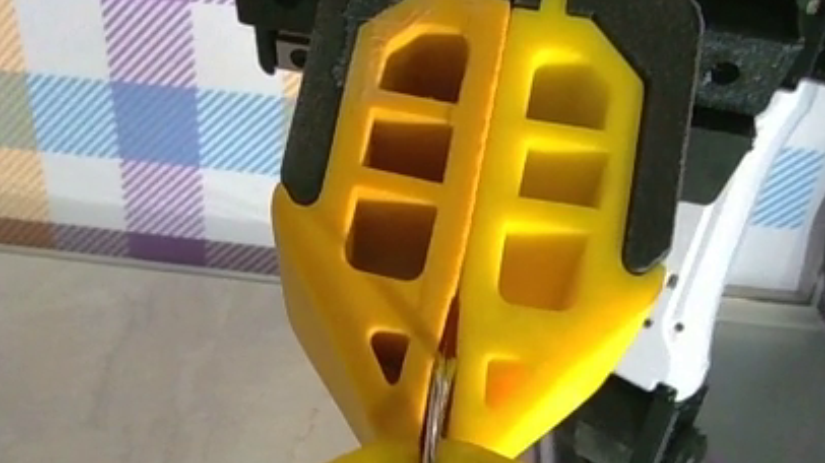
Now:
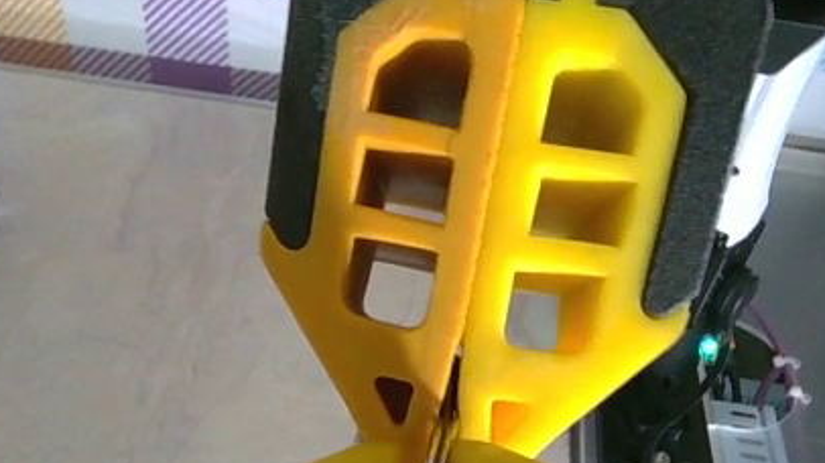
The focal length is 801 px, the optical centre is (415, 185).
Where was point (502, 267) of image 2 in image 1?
moved
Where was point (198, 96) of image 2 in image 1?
[173, 270]
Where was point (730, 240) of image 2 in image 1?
[679, 395]
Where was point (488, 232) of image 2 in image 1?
moved
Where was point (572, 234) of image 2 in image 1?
moved
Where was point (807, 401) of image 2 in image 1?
out of view
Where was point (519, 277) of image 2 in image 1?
moved
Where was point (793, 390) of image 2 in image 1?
out of view
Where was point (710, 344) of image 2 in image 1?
out of view
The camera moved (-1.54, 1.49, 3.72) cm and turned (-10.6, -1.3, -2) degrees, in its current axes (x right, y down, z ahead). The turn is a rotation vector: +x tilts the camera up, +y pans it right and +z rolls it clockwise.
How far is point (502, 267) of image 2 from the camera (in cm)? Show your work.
Same point in image 1: it moved, so can't triangulate
Estimated depth ~ 9.1 cm
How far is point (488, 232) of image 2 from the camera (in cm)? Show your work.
Same point in image 1: it moved, so can't triangulate
Estimated depth ~ 9.0 cm
